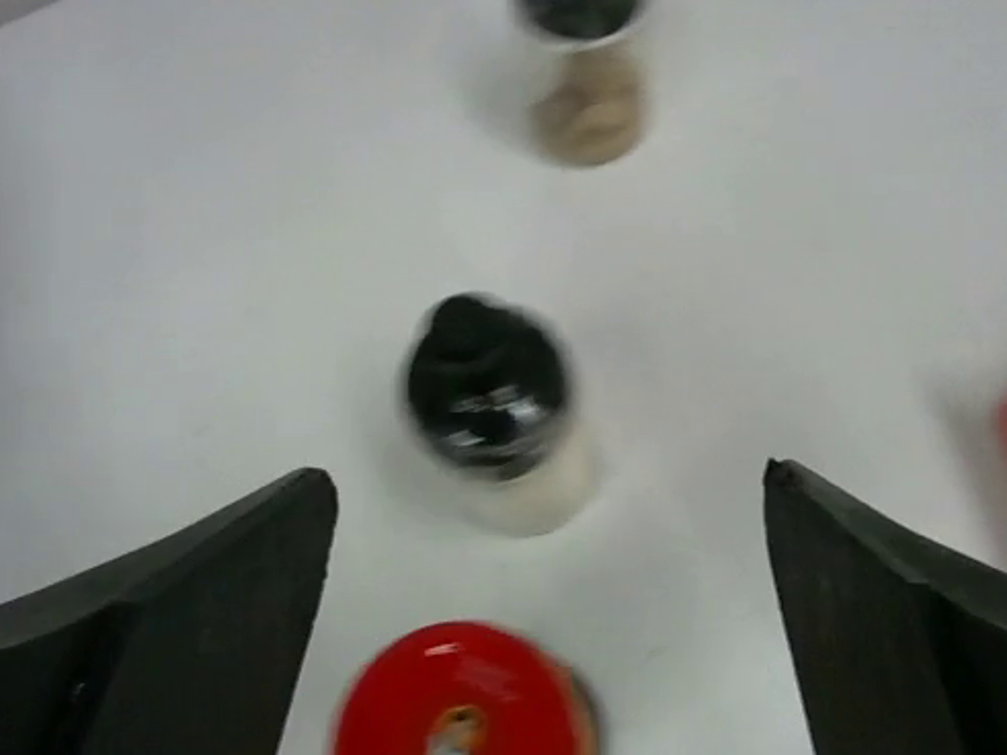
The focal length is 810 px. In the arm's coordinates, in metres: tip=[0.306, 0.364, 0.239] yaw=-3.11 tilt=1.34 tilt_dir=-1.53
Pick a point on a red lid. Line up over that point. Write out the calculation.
Red lid: pixel (460, 745)
Where the gripper would land: (591, 648)
Offset right in the picture: about -0.027 m
Offset up in the picture: about -0.042 m
Picture right, in the arm's axes = (cos(yaw), sin(yaw)) = (cos(-3.11), sin(-3.11)) = (-1.000, -0.032)
Picture up, in the arm's axes = (-sin(yaw), cos(yaw)) = (0.032, -1.000)
Move = offset right * picture right + offset up * picture up = -0.027 * (-1.000, -0.032) + (-0.042) * (0.032, -1.000) = (0.026, 0.043) m
Goal = tip + move = (0.306, 0.364) + (0.026, 0.043) = (0.332, 0.407) m
Length of the move = sqrt(0.026^2 + 0.043^2) = 0.050 m
Lined up to begin with (within 0.02 m)? 0.050 >= 0.02, so no
